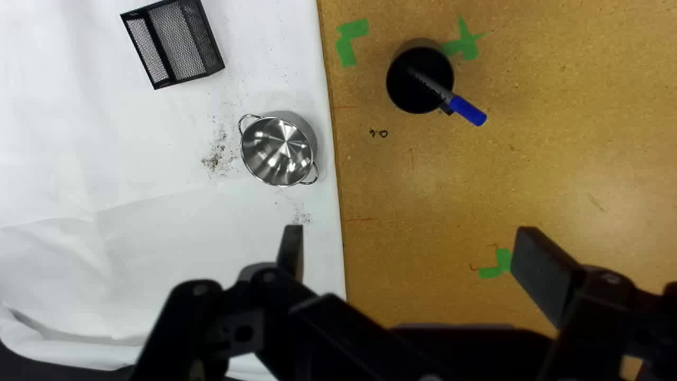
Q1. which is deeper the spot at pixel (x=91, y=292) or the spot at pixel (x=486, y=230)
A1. the spot at pixel (x=91, y=292)

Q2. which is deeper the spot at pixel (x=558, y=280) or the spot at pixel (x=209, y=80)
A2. the spot at pixel (x=209, y=80)

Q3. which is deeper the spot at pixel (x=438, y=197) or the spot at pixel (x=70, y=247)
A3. the spot at pixel (x=70, y=247)

